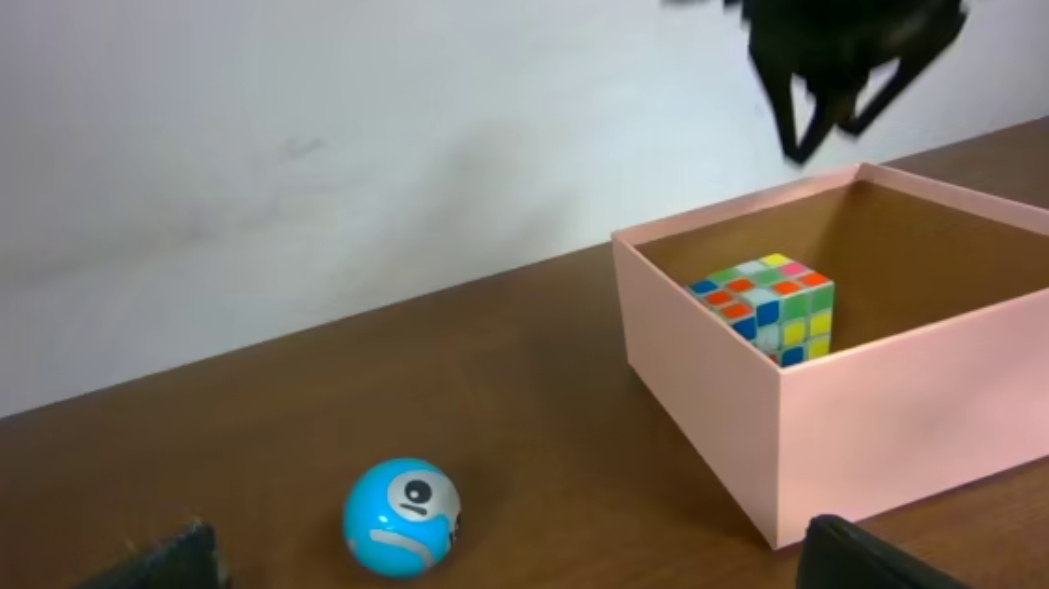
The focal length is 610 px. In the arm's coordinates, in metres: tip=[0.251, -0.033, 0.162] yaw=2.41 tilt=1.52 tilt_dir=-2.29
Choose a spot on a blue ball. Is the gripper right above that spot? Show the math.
Blue ball: at (401, 509)
Spot straight below the gripper: below the image
Offset right in the image ≈ -0.079 m
Offset up in the image ≈ 0.142 m
Image right, in the arm's axes = (cos(yaw), sin(yaw)) = (cos(2.41), sin(2.41)) = (-0.744, 0.668)
Image up, in the arm's axes = (-sin(yaw), cos(yaw)) = (-0.668, -0.744)
Move = offset right × image right + offset up × image up = -0.079 × (-0.744, 0.668) + 0.142 × (-0.668, -0.744) = (-0.036, -0.158) m
Goal = tip + move = (0.251, -0.033) + (-0.036, -0.158) = (0.215, -0.191) m
Distance to move = √((-0.036)² + (-0.158)²) = 0.162 m
Lined up (within 0.02 m)? 0.162 ≥ 0.02, so no
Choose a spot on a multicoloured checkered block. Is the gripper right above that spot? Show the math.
Multicoloured checkered block: at (770, 297)
Spot straight below the gripper: below the image
Offset right in the image ≈ 0.134 m
Offset up in the image ≈ 0.267 m
Image right, in the arm's axes = (cos(yaw), sin(yaw)) = (cos(2.41), sin(2.41)) = (-0.744, 0.668)
Image up, in the arm's axes = (-sin(yaw), cos(yaw)) = (-0.668, -0.744)
Move = offset right × image right + offset up × image up = 0.134 × (-0.744, 0.668) + 0.267 × (-0.668, -0.744) = (-0.278, -0.109) m
Goal = tip + move = (0.251, -0.033) + (-0.278, -0.109) = (-0.027, -0.142) m
Distance to move = √((-0.278)² + (-0.109)²) = 0.299 m
Lined up (within 0.02 m)? 0.299 ≥ 0.02, so no
